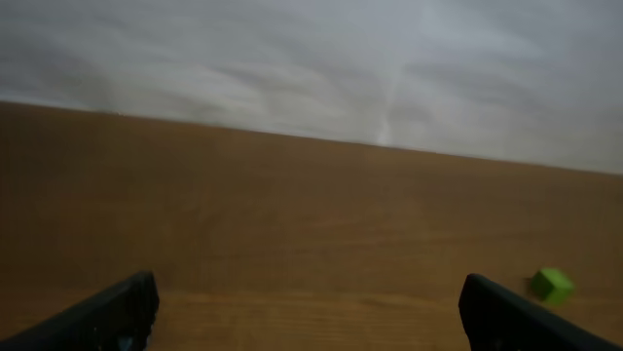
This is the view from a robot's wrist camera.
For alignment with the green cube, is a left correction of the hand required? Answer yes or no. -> No.
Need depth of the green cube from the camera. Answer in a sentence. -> Its depth is about 13.8 in.
